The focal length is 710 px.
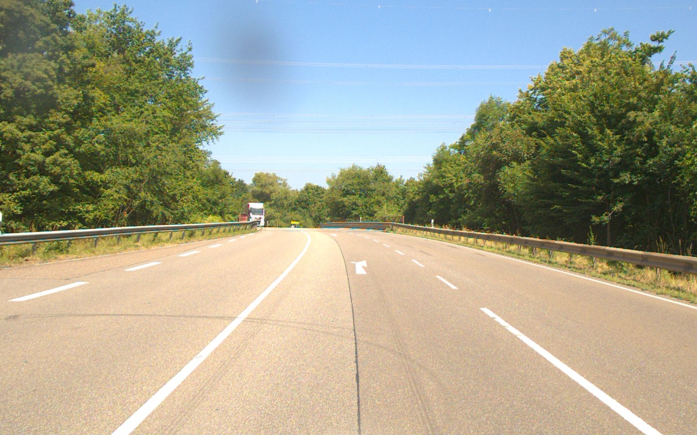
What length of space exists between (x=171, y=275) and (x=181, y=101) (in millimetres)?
33475

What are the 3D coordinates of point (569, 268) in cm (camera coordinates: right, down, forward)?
(621, 136, 1955)

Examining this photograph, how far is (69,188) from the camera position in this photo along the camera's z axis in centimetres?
4057

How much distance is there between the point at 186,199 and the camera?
173 feet

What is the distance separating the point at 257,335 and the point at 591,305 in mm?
5815

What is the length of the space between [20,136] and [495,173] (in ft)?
86.7

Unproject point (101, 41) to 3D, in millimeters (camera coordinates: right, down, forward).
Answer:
(-17313, -11776, 50149)

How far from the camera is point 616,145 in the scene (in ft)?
91.3

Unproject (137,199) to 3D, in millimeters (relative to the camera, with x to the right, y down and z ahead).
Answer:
(-13626, -1138, 46354)

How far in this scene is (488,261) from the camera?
72.5ft

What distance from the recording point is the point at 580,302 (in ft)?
39.3

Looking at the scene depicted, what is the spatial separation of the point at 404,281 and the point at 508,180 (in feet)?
87.1

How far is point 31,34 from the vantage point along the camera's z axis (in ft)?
118

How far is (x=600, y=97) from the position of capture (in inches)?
1169

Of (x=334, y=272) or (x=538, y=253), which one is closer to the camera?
(x=334, y=272)

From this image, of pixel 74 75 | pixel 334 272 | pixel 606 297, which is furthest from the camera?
pixel 74 75

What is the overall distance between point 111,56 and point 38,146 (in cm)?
1603

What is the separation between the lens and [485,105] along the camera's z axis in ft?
201

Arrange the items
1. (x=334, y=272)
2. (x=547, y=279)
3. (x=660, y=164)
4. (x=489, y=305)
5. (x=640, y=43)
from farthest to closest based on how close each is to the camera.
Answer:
(x=640, y=43) > (x=660, y=164) > (x=334, y=272) > (x=547, y=279) > (x=489, y=305)

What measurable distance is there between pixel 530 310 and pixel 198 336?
523cm

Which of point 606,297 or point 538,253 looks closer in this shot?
point 606,297

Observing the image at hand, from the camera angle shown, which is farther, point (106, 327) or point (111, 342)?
point (106, 327)

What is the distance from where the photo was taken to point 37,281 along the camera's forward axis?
48.5 feet
